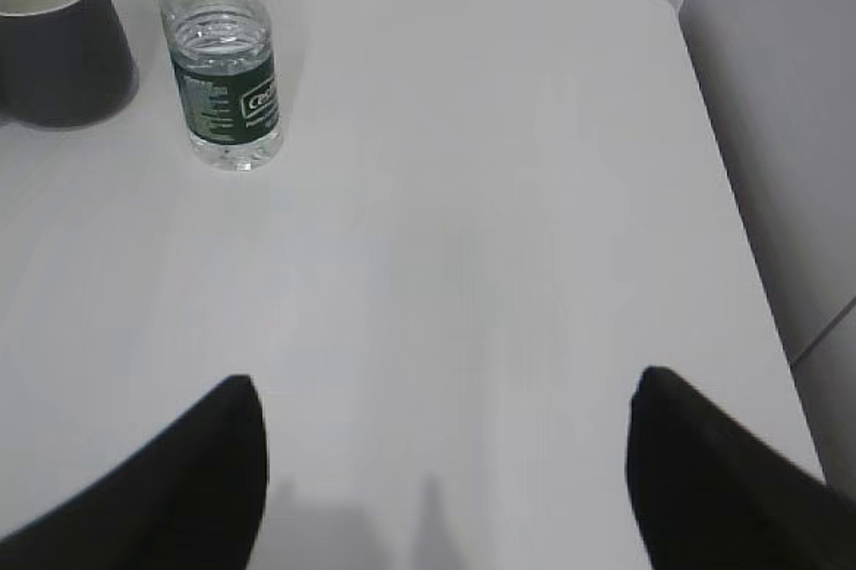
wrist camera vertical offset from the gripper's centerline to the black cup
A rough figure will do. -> 9 millimeters up.
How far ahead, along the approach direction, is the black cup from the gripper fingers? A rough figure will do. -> Approx. 357 millimeters.
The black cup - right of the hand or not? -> Nope.
